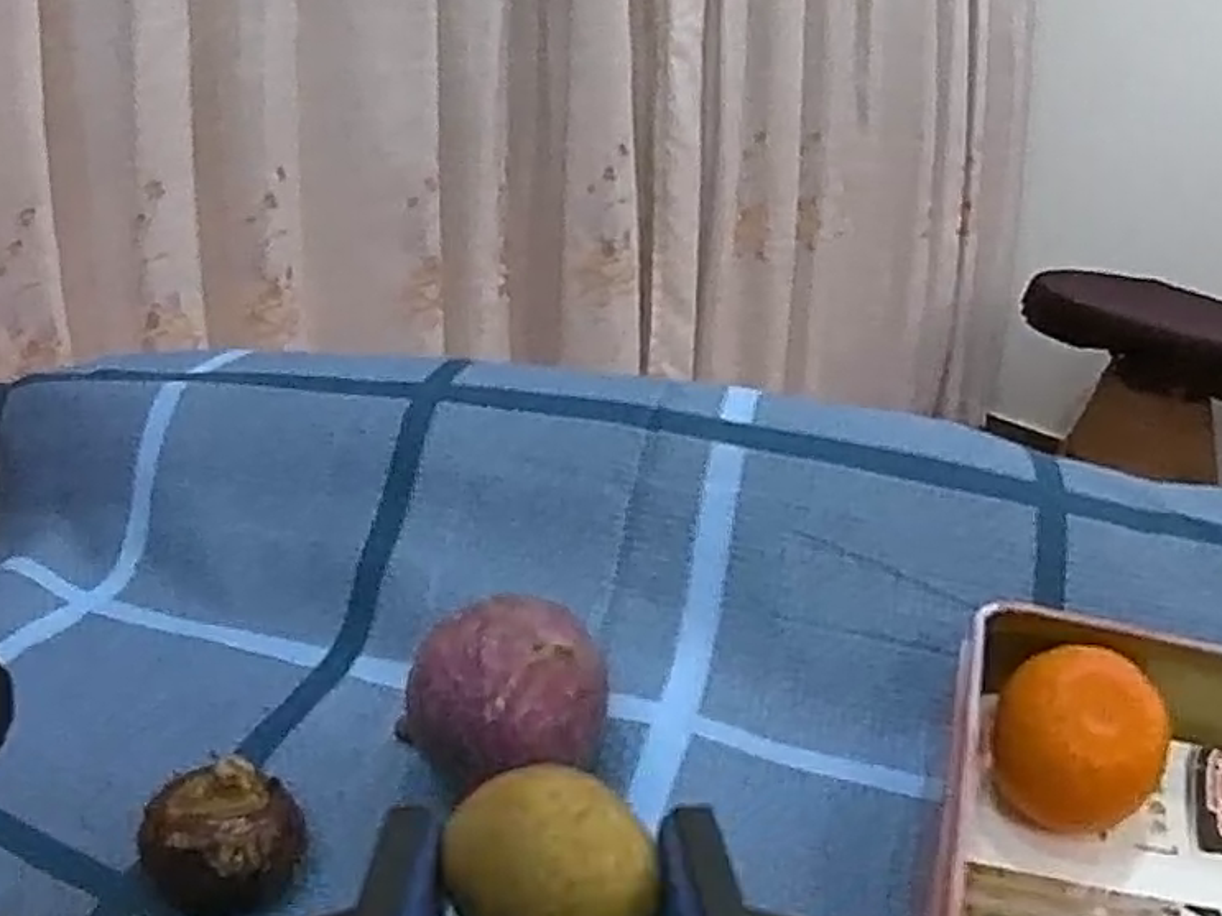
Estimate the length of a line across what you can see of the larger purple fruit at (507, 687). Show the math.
True size ≈ 4.9 cm
Endpoints: (402, 710), (605, 667)
Size in pixels = sqrt((605 - 402)^2 + (710 - 667)^2) = 208 px
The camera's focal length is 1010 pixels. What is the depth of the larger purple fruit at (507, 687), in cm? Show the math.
Distance from the camera = focal length * true size / size in pixels = 1010 * 4.9 / 208 = 23.8 cm
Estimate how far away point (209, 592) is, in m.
0.34
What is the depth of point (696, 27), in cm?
130.7
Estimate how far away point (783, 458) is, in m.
0.31
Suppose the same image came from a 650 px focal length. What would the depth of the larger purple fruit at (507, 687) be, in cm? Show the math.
Distance from the camera = focal length * true size / size in pixels = 650 * 4.9 / 208 = 15.3 cm
